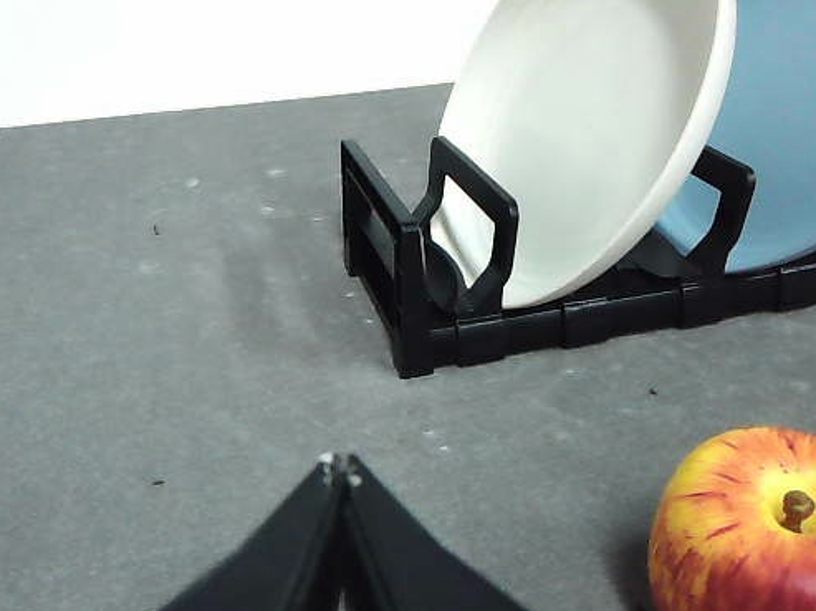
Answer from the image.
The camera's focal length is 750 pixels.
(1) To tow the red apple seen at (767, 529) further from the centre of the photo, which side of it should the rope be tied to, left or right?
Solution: right
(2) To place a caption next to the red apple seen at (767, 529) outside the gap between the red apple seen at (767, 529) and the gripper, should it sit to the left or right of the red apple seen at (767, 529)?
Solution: right
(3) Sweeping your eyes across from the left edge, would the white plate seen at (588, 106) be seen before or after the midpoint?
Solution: after
